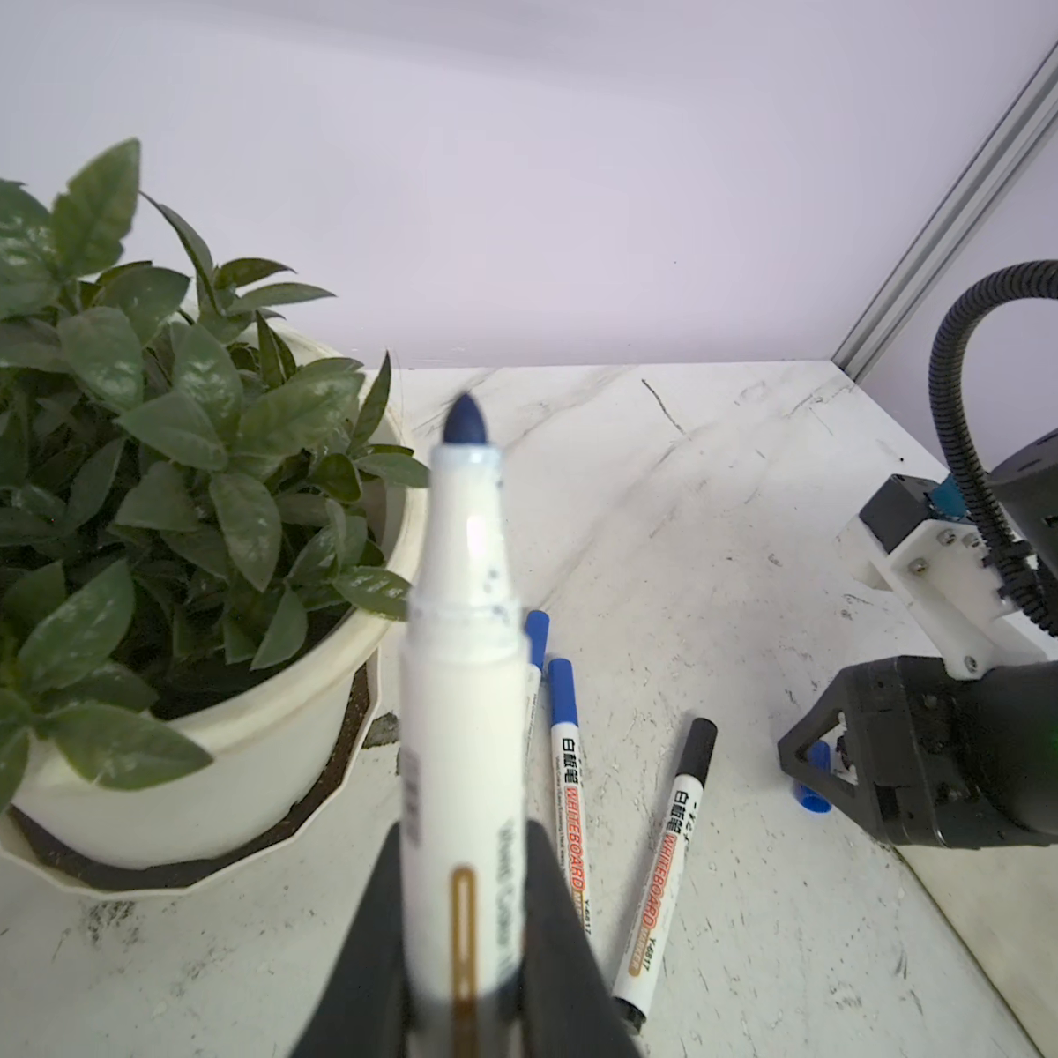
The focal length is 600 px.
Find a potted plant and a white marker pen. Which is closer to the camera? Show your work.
Potted plant: pixel (83, 512), depth ~ 13.6 cm
White marker pen: pixel (447, 791), depth ~ 5.6 cm
Comparison: 5.6 < 13.6
Closer: white marker pen
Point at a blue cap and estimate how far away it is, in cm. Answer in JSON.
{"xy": [565, 714], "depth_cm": 29.8}
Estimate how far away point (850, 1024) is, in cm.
24.8
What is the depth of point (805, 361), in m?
0.677
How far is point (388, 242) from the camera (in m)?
0.422
